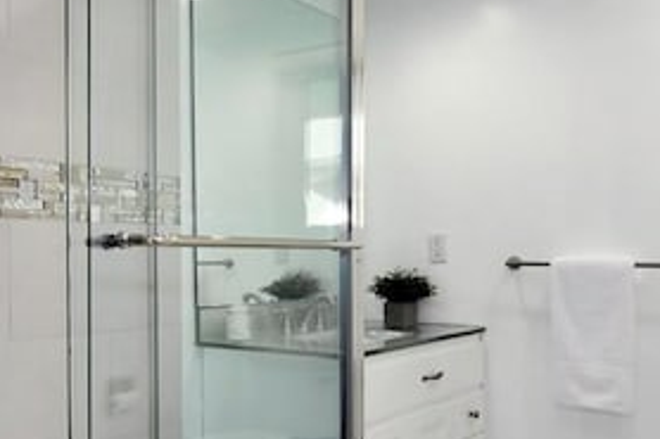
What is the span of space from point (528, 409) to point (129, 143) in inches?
77.8

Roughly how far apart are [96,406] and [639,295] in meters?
1.98

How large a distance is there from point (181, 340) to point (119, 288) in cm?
25

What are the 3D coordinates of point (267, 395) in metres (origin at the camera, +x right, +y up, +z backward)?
(-0.15, -0.40, -1.74)

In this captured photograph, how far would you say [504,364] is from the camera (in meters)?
2.83

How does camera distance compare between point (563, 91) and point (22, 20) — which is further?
point (563, 91)

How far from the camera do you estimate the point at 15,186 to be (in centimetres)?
187

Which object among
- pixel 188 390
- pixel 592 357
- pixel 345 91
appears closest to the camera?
pixel 188 390

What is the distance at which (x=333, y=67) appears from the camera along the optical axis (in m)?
1.87

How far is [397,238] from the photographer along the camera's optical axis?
10.0 ft

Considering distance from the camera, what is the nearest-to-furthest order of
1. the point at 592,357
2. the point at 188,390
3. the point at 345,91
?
1. the point at 188,390
2. the point at 345,91
3. the point at 592,357

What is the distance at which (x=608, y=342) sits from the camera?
257 cm

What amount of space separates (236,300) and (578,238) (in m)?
1.50

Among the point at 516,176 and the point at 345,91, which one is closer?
the point at 345,91

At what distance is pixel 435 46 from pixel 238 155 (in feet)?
5.20

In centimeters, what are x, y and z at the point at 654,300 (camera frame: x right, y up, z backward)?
(107, -27, -259)

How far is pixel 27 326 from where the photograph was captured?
1872mm

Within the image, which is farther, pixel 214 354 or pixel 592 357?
pixel 592 357

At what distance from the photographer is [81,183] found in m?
1.40

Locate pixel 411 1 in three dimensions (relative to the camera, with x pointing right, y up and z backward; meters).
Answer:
(0.32, 0.86, -3.07)

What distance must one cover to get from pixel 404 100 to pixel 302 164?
53.4 inches

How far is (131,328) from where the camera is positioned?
1328 millimetres

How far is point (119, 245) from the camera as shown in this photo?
1299 millimetres
